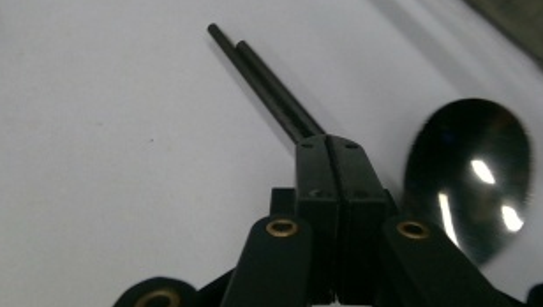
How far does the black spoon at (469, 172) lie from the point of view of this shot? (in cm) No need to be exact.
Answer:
About 11 centimetres.
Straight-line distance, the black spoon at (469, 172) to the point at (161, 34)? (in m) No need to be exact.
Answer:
Best guess: 0.13 metres.
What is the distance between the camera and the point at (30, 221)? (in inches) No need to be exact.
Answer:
Its depth is about 5 inches.
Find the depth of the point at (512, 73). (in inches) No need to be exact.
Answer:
Its depth is about 5 inches.
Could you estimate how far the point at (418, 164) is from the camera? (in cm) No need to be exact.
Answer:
Roughly 11 centimetres.
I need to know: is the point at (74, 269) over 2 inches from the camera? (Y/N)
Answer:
Y.
